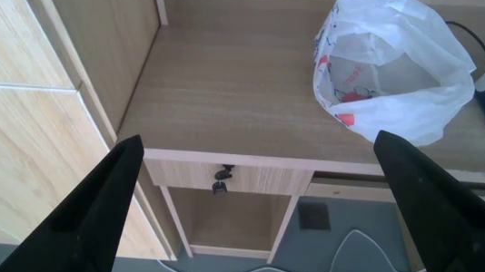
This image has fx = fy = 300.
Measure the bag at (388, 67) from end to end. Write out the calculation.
True span ≈ 24.4 cm
Edge pixels: (321, 28), (459, 109)
Span in pixels = √((459 − 321)² + (109 − 28)²) = 160 px
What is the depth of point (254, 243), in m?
0.965
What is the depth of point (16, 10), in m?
0.287
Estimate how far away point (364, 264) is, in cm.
105.2
